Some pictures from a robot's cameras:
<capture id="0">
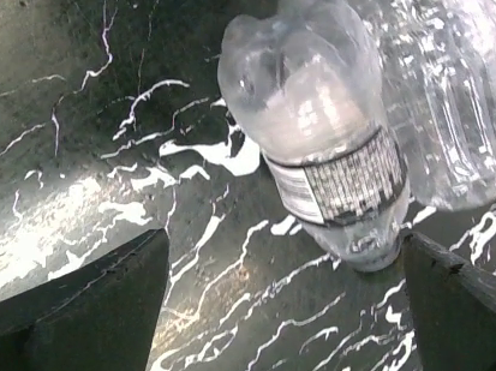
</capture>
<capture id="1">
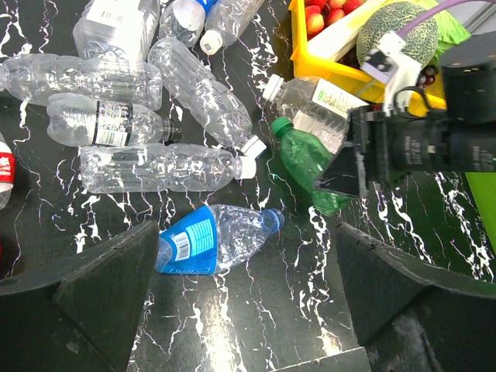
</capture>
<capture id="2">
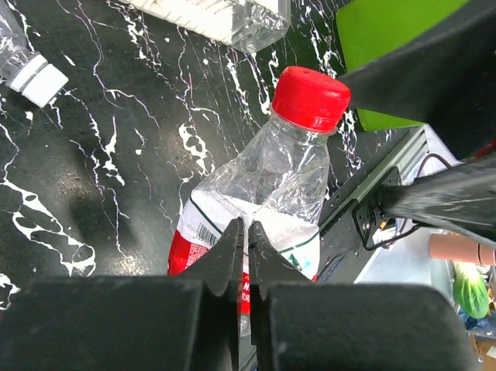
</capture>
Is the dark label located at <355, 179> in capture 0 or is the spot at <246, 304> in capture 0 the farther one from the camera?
The spot at <246, 304> in capture 0

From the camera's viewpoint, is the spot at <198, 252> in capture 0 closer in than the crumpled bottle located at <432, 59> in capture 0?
No

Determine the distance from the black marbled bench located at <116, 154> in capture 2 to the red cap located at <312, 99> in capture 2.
~21.9 centimeters

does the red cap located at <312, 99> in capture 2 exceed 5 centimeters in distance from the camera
Yes

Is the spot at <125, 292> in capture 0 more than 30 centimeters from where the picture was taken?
No

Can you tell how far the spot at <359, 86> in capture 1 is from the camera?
~54.4 centimeters

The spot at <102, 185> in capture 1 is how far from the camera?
~33.8 centimeters

